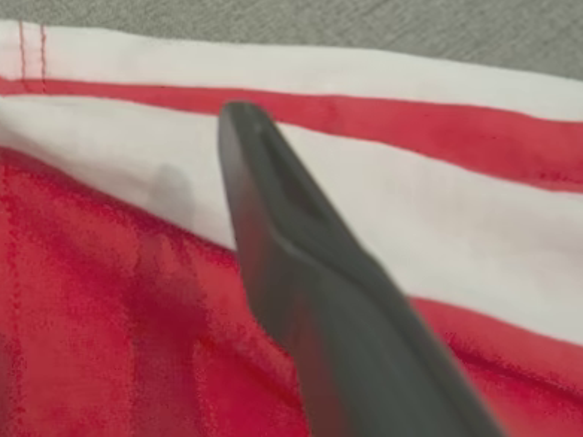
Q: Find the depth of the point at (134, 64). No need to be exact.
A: 17 centimeters.
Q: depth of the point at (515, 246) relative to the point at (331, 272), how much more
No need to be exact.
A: 11 centimeters.
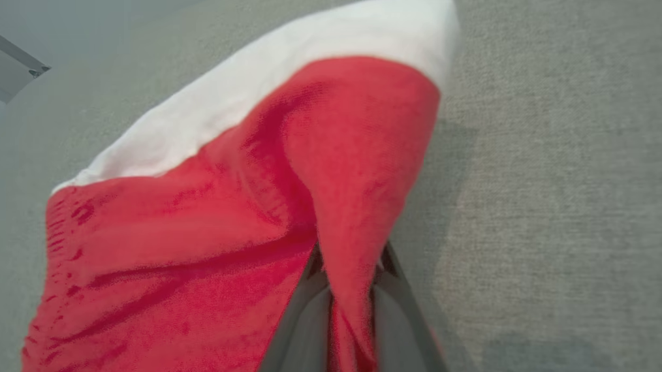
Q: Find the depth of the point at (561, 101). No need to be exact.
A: 12 centimeters.
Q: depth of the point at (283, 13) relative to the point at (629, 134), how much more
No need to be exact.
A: 12 centimeters.
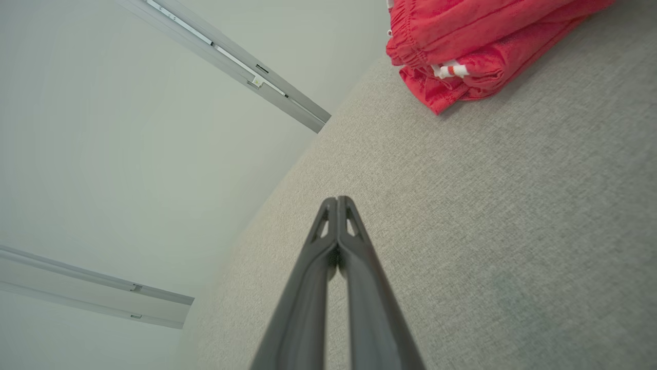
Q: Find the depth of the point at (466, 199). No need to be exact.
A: 18 centimeters.
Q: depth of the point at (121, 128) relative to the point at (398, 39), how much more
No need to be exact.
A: 50 centimeters.
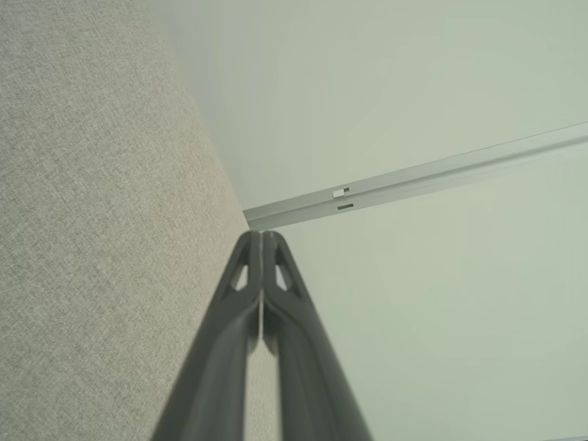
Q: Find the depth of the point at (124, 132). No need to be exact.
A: 25 centimeters.
